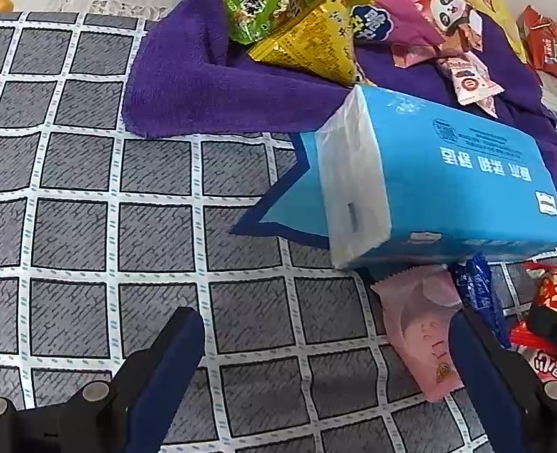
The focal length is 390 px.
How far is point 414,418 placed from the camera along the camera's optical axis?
0.576ft

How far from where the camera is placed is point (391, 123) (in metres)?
0.177

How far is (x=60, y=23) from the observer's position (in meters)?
0.196

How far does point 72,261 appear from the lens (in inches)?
6.25

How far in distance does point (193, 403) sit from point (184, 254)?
0.227 feet

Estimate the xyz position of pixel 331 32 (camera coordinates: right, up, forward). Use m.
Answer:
(0.031, 0.121, 0.216)

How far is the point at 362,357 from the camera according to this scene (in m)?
0.183

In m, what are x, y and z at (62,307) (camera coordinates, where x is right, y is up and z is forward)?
(-0.097, -0.036, 0.149)

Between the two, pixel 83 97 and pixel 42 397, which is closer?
pixel 42 397

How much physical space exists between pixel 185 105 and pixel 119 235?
2.90 inches

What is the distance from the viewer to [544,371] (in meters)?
0.191

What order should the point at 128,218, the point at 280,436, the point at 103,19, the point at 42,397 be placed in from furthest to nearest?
the point at 103,19 → the point at 128,218 → the point at 280,436 → the point at 42,397

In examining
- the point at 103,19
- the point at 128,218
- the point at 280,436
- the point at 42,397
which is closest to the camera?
the point at 42,397

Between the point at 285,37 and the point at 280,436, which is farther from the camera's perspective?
the point at 285,37

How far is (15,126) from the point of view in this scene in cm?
17.1

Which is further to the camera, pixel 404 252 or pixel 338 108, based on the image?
pixel 338 108

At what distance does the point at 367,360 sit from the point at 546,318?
11.4 centimetres

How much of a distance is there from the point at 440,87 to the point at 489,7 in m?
0.221

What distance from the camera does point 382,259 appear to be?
0.613ft

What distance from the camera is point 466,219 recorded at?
17.1cm

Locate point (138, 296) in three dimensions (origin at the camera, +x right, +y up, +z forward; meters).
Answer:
(-0.064, -0.031, 0.164)

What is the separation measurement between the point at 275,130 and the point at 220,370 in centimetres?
13.6

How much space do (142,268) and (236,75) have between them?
10.6cm
